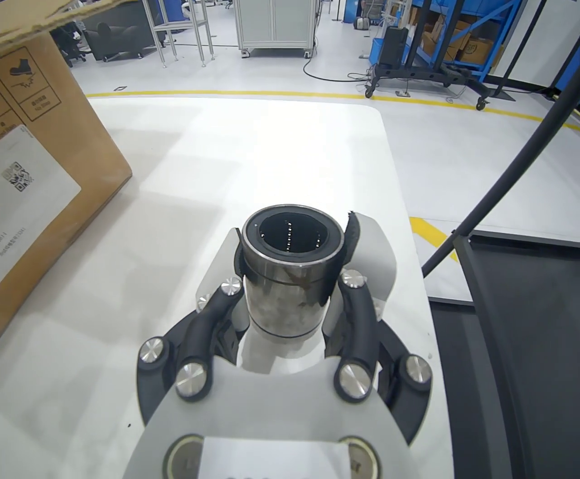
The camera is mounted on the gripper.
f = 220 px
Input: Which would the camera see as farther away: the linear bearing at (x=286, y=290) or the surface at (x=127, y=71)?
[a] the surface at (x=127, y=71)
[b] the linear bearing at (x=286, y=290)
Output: a
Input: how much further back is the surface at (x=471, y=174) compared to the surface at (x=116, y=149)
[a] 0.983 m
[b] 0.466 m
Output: a
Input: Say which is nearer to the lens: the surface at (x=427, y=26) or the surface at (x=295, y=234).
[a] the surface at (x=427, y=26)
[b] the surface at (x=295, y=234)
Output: b
